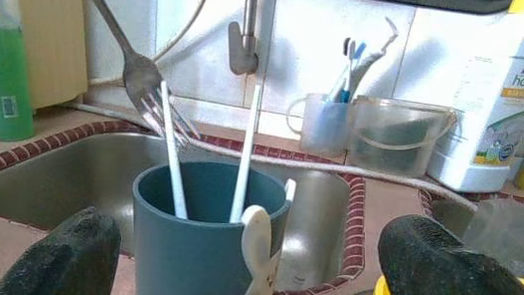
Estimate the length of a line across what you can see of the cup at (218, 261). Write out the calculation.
Actual span ≈ 7.4 cm
Opposite edges: (135, 261), (278, 261)
Span in pixels = 278 - 135 = 143 px
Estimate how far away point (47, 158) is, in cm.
53.7
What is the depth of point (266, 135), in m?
0.661
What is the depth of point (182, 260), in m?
0.187
